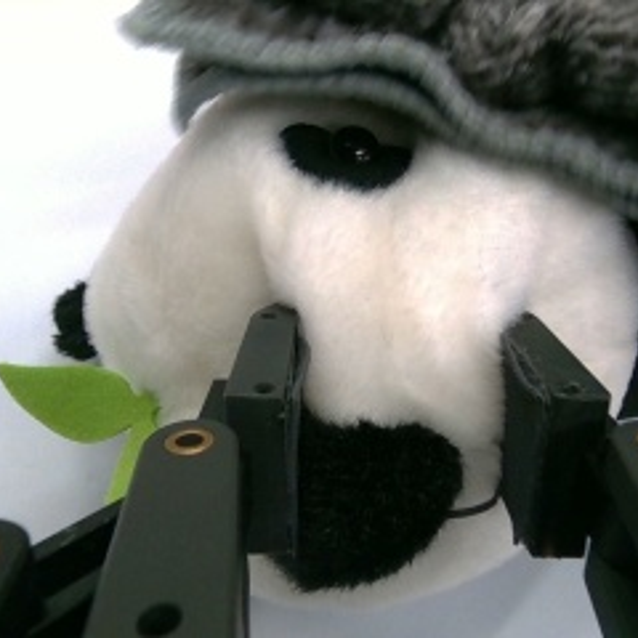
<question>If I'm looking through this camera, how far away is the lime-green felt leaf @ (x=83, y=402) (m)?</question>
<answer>Around 0.120 meters.</answer>
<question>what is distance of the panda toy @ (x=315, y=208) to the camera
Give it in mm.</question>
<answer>Around 85 millimeters.</answer>
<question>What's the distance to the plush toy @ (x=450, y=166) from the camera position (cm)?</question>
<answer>Around 8.6 centimeters.</answer>
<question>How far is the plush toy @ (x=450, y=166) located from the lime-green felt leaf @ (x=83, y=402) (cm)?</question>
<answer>Around 8.7 centimeters.</answer>
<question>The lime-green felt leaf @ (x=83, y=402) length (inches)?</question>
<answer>Around 1.1 inches.</answer>
